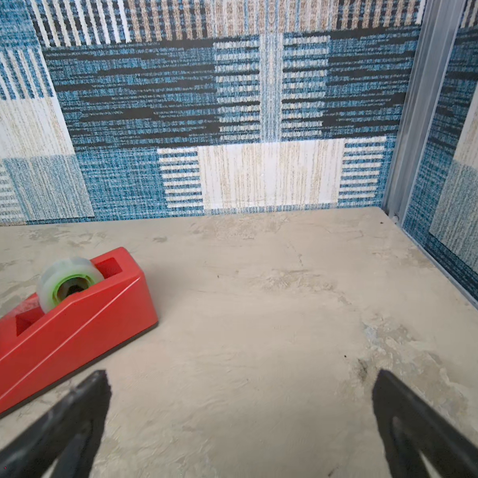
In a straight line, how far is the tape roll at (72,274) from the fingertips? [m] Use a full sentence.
The straight-line distance between the gripper tips and the tape roll at (72,274) is 0.198 m.
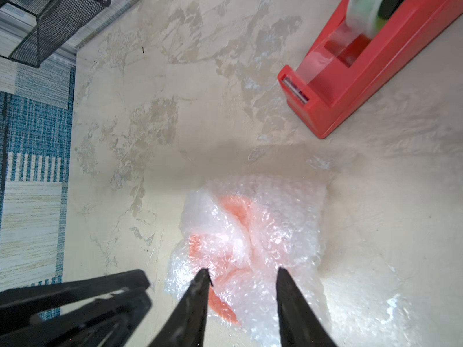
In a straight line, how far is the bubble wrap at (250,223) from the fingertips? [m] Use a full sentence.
The straight-line distance between the gripper tips and the bubble wrap at (250,223) is 0.088 m.
